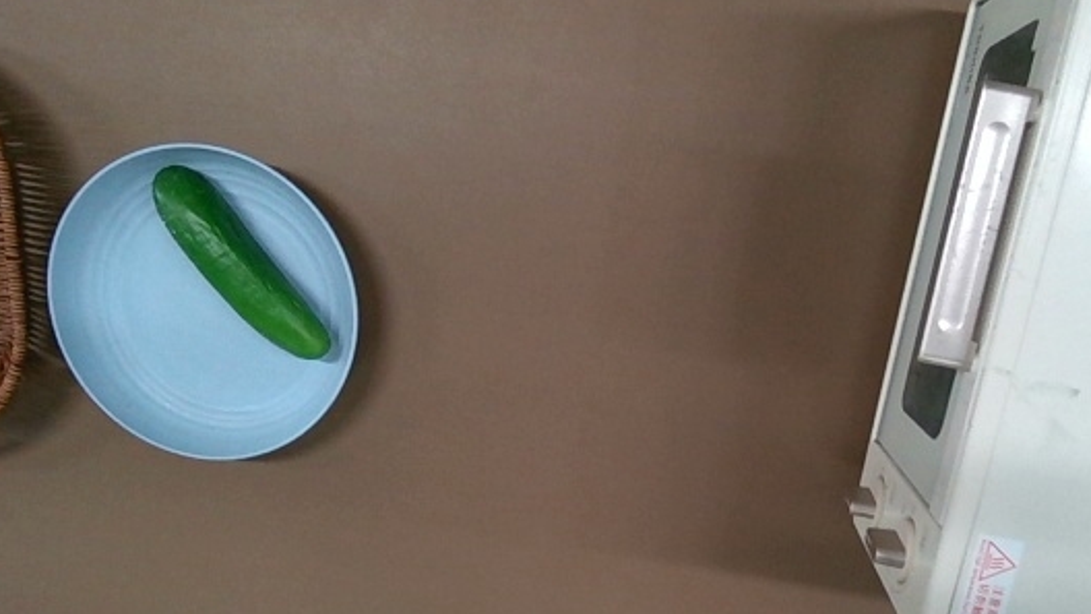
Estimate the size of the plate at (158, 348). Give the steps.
True span ≈ 22.6 cm
Edge pixels: (202, 145), (202, 457)
Span in the image = 457 - 145 = 312 px
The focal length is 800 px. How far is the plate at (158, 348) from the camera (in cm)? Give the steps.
Distance = focal length * true span / span in the image = 800 * 22.6 / 312 = 57.9 cm
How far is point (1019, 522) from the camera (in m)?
0.383
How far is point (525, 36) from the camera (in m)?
0.545
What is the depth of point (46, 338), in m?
0.595
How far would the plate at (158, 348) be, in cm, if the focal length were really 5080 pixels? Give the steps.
Distance = focal length * true span / span in the image = 5080 * 22.6 / 312 = 368.0 cm
